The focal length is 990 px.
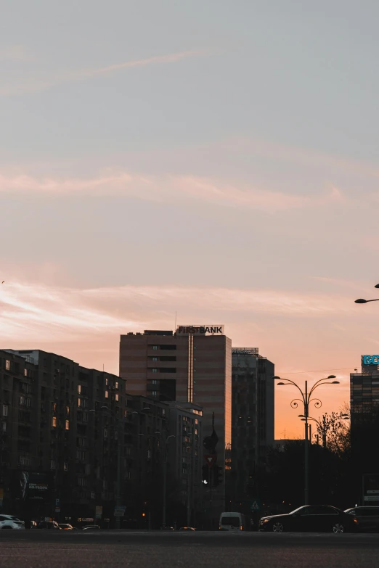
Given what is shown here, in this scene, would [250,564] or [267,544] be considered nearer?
[250,564]

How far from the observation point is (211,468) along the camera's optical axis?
166 ft

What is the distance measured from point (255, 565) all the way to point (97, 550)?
223 inches

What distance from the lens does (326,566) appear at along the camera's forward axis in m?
13.0

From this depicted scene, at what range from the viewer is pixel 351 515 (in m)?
46.0

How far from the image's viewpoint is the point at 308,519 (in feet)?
149

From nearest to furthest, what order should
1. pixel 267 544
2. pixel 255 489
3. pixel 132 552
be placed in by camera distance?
pixel 132 552
pixel 267 544
pixel 255 489

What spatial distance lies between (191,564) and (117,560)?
4.67 ft

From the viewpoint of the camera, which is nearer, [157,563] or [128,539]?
[157,563]

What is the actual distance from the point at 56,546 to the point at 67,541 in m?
4.02

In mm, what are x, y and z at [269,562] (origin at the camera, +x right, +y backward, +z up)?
(1078, -13391, -3781)

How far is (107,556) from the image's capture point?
15359 millimetres

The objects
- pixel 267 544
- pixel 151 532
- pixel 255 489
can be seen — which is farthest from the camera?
pixel 255 489

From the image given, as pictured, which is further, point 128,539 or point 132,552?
point 128,539

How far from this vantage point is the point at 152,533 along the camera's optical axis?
33.2 m

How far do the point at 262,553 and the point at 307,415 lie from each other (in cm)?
4877

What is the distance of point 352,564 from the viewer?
44.0ft

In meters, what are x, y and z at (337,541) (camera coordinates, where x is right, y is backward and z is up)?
(3.86, -25.69, -6.71)

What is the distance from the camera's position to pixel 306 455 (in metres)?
64.3

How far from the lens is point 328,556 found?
16.3 meters

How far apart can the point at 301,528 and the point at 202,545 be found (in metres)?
25.0

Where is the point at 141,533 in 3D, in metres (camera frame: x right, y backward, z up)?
(-1.62, -33.62, -8.51)

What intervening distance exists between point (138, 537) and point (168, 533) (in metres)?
5.67
